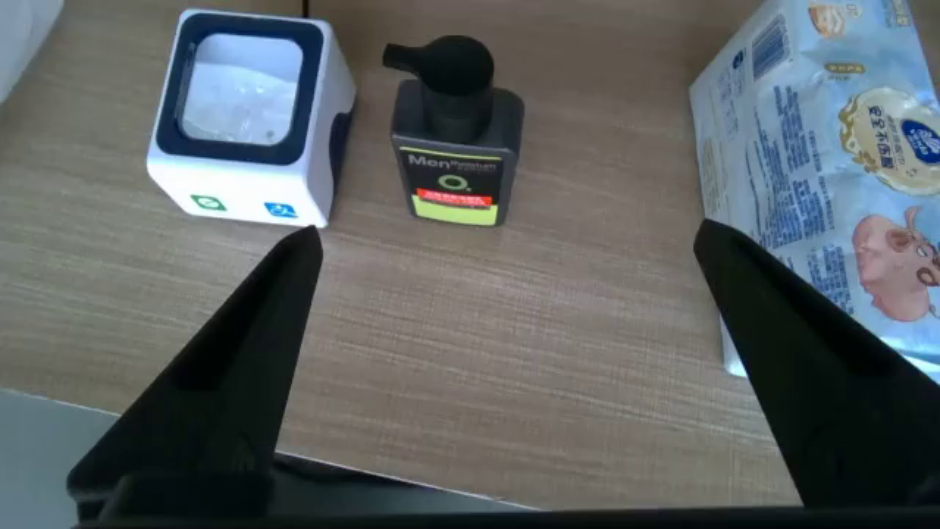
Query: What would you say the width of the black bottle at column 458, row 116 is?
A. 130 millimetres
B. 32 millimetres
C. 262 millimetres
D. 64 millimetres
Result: D.
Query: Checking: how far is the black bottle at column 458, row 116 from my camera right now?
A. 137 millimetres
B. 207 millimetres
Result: B.
